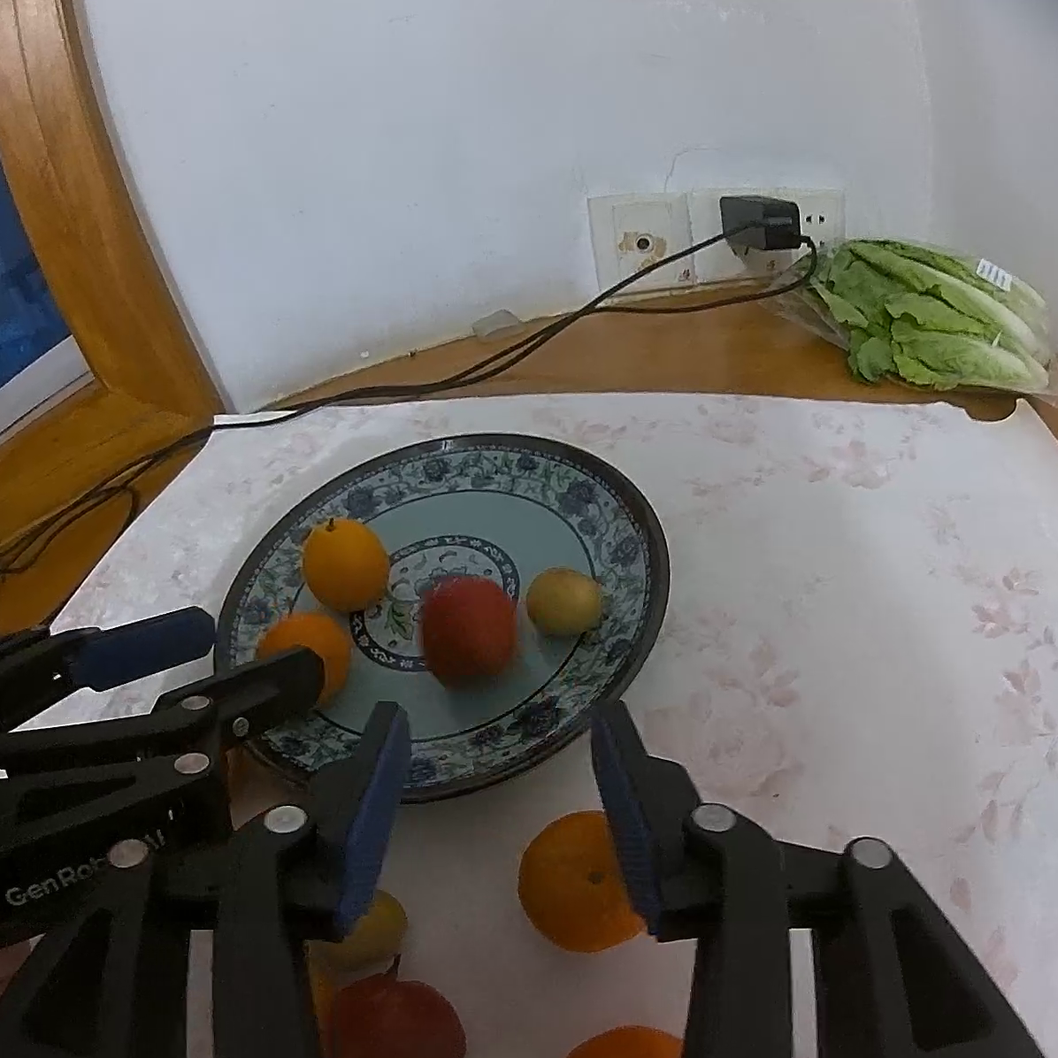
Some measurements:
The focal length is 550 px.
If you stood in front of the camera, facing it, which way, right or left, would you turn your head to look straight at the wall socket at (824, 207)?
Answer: Left.
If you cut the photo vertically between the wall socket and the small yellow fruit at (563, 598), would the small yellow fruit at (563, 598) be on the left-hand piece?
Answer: Yes.
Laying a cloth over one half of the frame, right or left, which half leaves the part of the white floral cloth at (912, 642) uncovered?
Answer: Left.
